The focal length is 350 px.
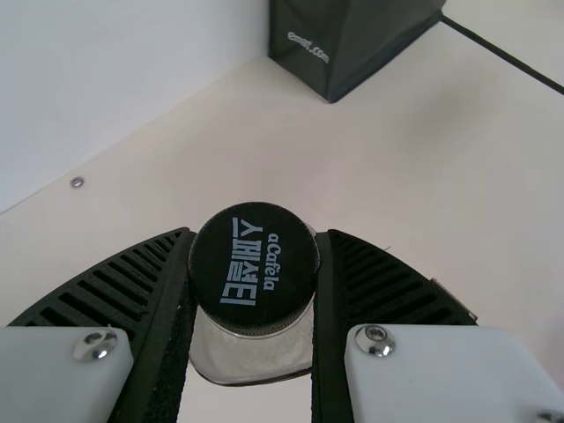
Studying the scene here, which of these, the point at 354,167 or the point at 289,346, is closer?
the point at 289,346

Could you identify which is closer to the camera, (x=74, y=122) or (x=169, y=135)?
(x=74, y=122)

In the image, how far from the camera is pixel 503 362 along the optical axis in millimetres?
63

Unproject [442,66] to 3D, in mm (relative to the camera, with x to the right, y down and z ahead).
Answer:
(245, -213, 520)

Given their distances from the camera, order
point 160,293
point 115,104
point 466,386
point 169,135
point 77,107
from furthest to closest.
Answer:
point 169,135
point 115,104
point 77,107
point 160,293
point 466,386

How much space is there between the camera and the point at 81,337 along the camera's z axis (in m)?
0.068

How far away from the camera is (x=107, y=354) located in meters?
0.064

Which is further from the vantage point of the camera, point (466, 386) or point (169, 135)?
point (169, 135)

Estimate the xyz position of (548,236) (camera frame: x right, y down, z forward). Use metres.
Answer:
(0.312, 0.035, 0.399)

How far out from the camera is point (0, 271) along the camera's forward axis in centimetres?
35.0

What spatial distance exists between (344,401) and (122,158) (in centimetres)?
42.1

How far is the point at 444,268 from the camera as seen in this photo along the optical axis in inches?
14.79

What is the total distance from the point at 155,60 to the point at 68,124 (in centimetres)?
11.7

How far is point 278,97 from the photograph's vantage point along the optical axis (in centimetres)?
47.5

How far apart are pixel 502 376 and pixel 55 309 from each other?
9.4 centimetres

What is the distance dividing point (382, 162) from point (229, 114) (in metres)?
0.210

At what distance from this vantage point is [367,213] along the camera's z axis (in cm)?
40.1

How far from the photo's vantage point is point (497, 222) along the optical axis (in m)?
0.404

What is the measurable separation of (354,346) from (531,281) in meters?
0.406

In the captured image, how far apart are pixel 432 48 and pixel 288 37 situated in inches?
9.51

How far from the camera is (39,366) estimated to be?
0.203ft

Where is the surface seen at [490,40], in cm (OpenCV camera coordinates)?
(33.9, -27.1, 55.4)

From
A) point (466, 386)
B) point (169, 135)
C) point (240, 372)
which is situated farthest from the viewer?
point (169, 135)
